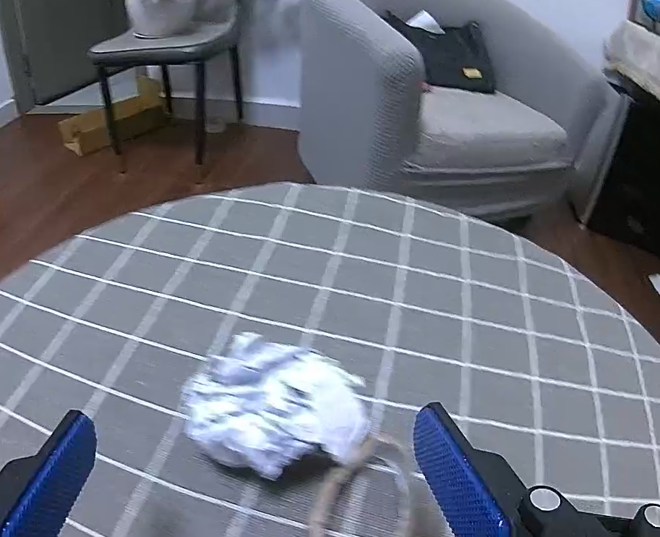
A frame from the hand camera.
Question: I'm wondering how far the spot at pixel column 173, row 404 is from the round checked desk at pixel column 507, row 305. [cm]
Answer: I'd say 19.2 cm.

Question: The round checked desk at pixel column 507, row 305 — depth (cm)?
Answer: The camera is 25.1 cm from the round checked desk at pixel column 507, row 305.

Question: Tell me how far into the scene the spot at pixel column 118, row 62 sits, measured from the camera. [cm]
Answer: 108.9 cm.

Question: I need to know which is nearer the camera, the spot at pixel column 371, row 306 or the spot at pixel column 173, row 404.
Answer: The spot at pixel column 173, row 404, it seems.

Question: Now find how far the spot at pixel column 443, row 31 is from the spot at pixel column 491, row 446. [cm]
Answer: Straight line: 126.8 cm.

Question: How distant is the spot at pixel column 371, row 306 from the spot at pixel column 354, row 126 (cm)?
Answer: Just about 69.3 cm.

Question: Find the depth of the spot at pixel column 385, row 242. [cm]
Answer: It's 28.4 cm away.

